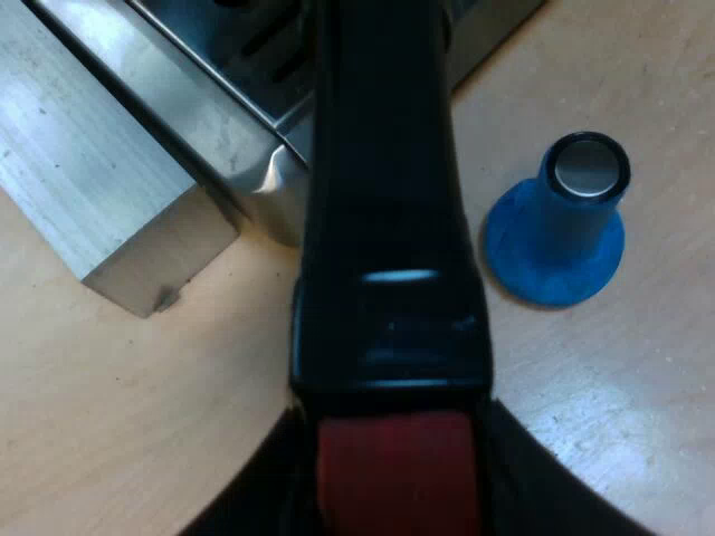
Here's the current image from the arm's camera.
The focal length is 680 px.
Measured across, the blue tamper comes to 4.7cm.
The blue tamper appears at a camera distance of 21.4cm.
